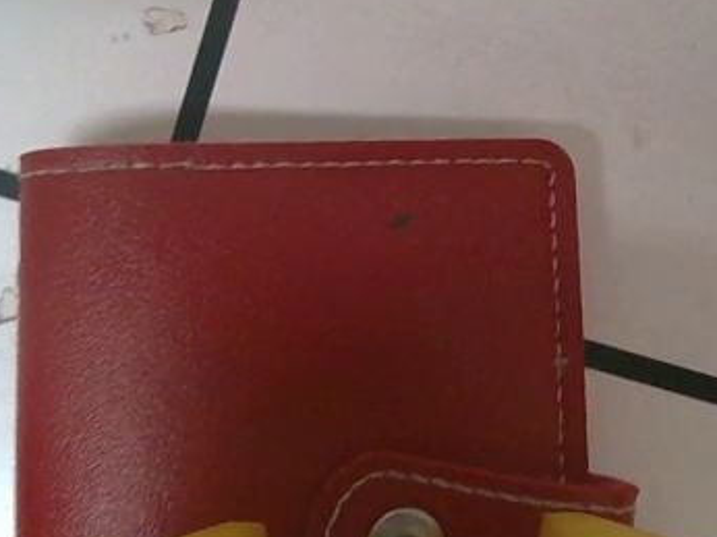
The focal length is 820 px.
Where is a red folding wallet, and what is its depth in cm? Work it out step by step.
Position in the image: (313, 341)
Opposite edges: (19, 445), (585, 445)
Size in pixels = 585 - 19 = 566 px
Real size ≈ 7.6 cm
Distance = focal length × real size / size in pixels = 820 × 7.6 / 566 = 11.0 cm
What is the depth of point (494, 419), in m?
0.11
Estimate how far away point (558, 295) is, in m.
0.11
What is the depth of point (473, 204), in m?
0.11
